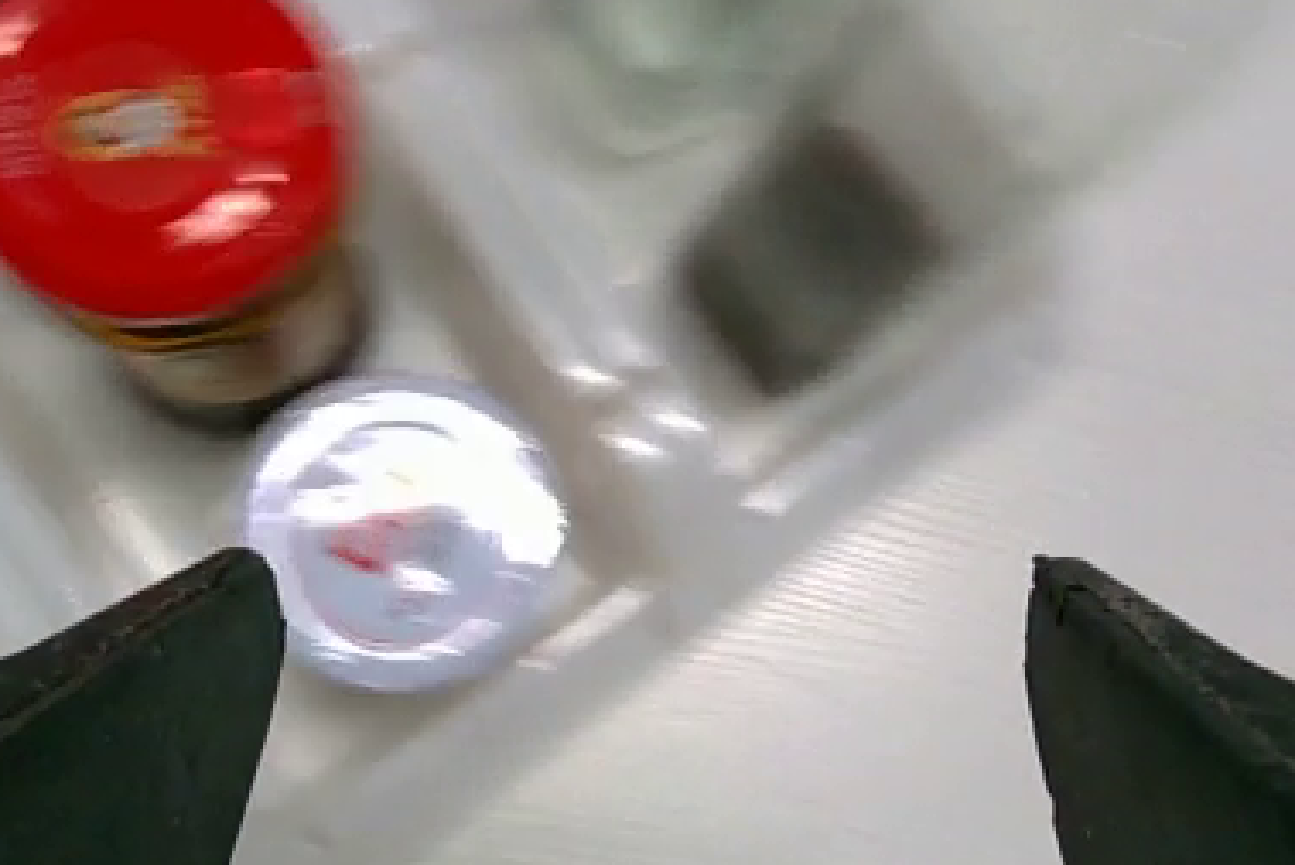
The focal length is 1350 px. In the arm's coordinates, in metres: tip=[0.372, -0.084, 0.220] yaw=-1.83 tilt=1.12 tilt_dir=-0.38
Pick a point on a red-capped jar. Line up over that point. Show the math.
Red-capped jar: pixel (148, 114)
Spot straight below the gripper: (501, 664)
Gap right in the picture ≈ -0.070 m
Gap up in the picture ≈ 0.082 m
Picture right, in the arm's axes = (cos(yaw), sin(yaw)) = (cos(-1.83), sin(-1.83)) = (-0.256, -0.967)
Picture up, in the arm's axes = (-sin(yaw), cos(yaw)) = (0.967, -0.256)
Move = gap right · picture right + gap up · picture up = -0.070 · (-0.256, -0.967) + 0.082 · (0.967, -0.256) = (0.097, 0.047) m
Target = tip + move = (0.372, -0.084) + (0.097, 0.047) = (0.469, -0.037) m
Length of the move = √(0.097² + 0.047²) = 0.108 m
Lined up already (within 0.02 m)? 0.108 ≥ 0.02, so no
